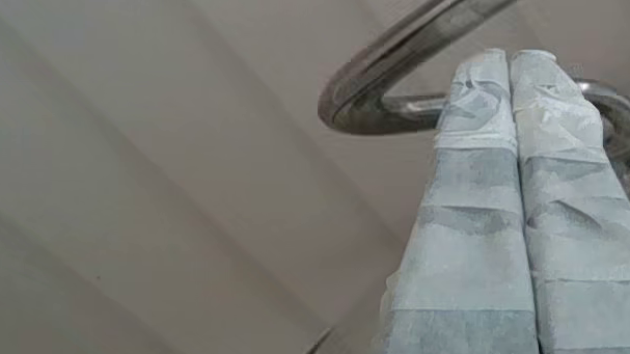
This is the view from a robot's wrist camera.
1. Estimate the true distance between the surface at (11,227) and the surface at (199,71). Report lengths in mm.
133 millimetres
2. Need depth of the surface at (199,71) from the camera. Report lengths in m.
0.39 metres
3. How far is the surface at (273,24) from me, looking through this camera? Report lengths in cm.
39 centimetres
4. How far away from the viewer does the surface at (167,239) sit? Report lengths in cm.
43 centimetres
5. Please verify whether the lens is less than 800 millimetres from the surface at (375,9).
Yes
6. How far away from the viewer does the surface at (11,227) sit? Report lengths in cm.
41 centimetres
